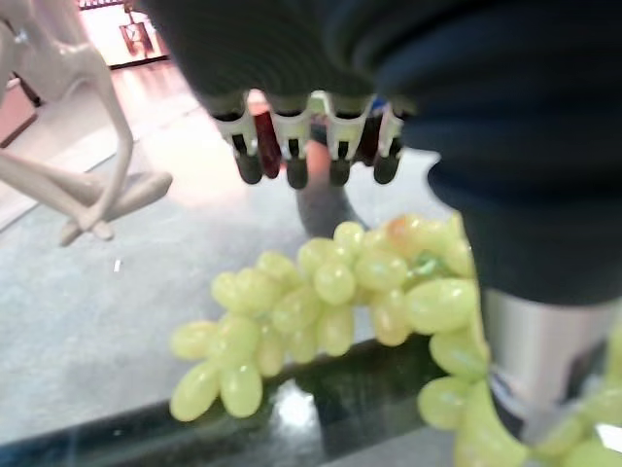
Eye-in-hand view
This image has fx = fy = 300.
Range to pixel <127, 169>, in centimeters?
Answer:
Depth: 29cm.
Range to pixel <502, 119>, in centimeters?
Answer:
Depth: 4cm.
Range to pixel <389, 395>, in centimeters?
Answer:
Depth: 14cm.
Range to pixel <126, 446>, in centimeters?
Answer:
Depth: 14cm.
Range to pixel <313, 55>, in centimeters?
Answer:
Depth: 7cm.
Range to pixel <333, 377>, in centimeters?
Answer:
Depth: 15cm.
